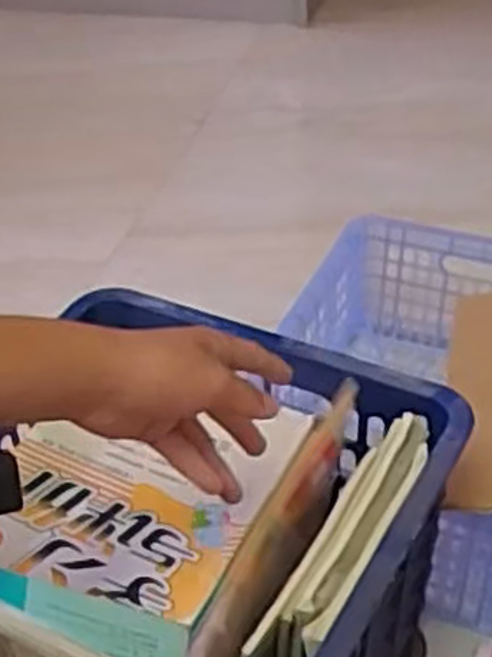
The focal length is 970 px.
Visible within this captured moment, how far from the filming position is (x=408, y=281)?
124.4 cm

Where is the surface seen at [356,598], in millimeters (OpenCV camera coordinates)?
(67, 165, 586)

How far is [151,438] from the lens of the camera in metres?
0.569

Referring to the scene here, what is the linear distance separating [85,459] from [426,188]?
1024 millimetres

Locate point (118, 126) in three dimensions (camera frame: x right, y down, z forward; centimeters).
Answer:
(-23.4, -36.3, 180.7)

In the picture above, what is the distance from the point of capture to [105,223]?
1515 mm

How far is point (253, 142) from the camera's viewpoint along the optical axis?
1.759 metres

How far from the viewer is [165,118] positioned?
5.924 feet

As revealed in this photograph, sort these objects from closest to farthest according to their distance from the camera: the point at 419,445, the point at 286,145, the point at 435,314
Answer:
the point at 419,445, the point at 435,314, the point at 286,145

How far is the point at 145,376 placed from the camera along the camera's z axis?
1.686 ft

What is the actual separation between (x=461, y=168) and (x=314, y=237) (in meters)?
0.351

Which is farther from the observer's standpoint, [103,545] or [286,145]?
[286,145]

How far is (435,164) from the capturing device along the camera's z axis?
1701 millimetres

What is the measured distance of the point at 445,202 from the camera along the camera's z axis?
1.598 meters

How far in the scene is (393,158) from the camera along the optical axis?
1720 mm

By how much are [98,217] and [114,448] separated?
2.659 ft

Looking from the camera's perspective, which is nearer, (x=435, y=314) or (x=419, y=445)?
(x=419, y=445)

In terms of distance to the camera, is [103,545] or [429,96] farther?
[429,96]

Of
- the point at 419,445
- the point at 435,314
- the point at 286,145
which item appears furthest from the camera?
the point at 286,145

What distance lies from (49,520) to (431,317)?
0.685 meters

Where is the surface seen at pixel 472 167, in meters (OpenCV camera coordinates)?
(0.369, -0.260, 1.665)

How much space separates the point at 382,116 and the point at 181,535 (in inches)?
48.48

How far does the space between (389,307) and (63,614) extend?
0.853m
